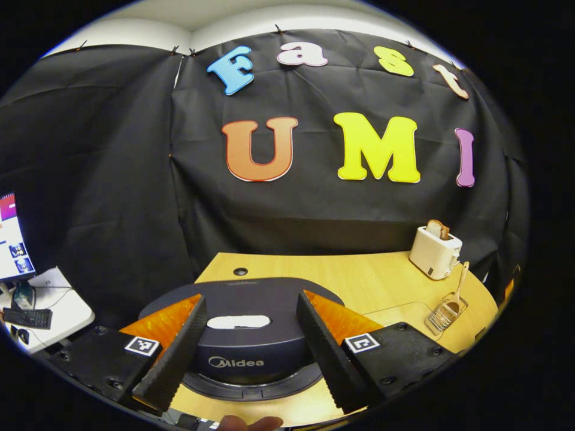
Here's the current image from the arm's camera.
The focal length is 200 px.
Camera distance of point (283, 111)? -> Looks like 66.2 centimeters.
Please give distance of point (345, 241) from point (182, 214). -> Around 77.3 centimeters.
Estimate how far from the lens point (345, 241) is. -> That's 75.7 centimeters.
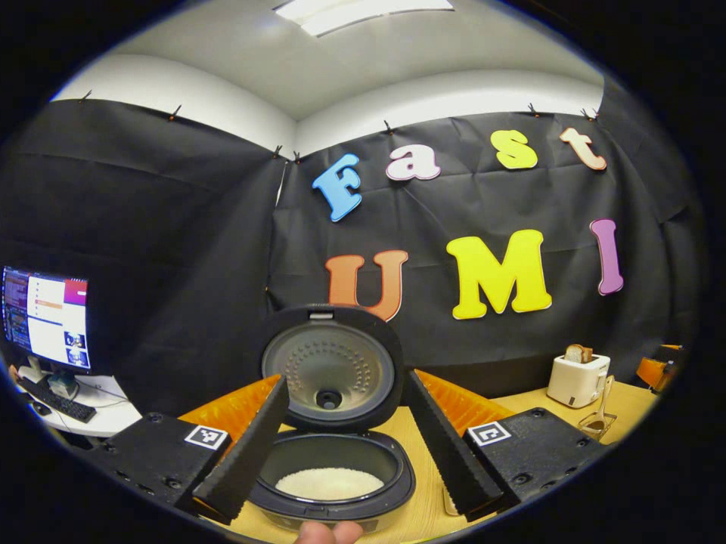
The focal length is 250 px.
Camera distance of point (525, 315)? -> Looks like 61.6 centimeters.
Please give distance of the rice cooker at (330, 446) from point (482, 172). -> Around 100.0 centimeters.
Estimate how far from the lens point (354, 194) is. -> That's 98.5 centimeters.
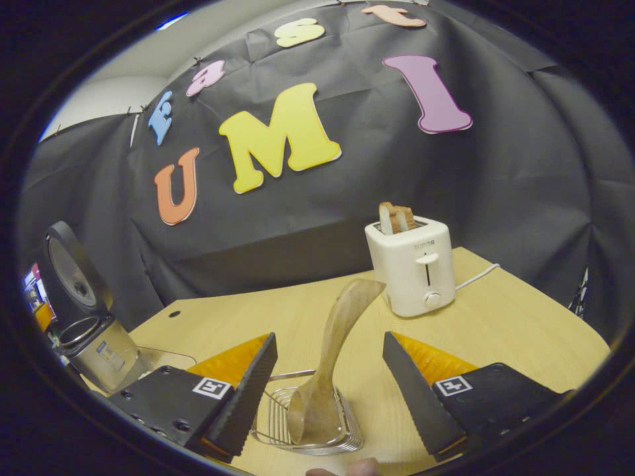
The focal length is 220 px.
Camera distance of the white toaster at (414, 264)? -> Looks like 30.8 centimeters.
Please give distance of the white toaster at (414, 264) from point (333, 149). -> Around 37.4 centimeters.
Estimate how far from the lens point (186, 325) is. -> That's 52.3 centimeters.
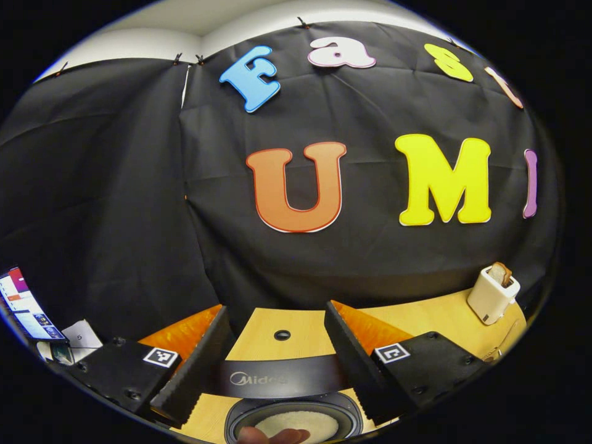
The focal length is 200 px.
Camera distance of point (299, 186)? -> Looks like 58.6 centimeters.
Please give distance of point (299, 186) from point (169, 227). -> Around 52.2 centimeters.
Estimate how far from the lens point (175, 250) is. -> That's 66.4 centimeters.
